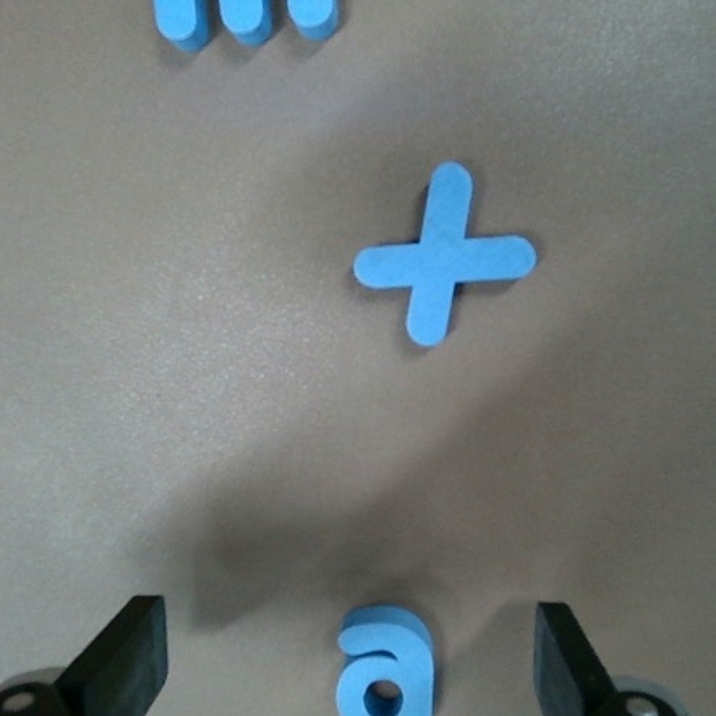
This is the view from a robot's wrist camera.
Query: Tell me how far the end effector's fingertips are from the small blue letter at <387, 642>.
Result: 1.6 centimetres
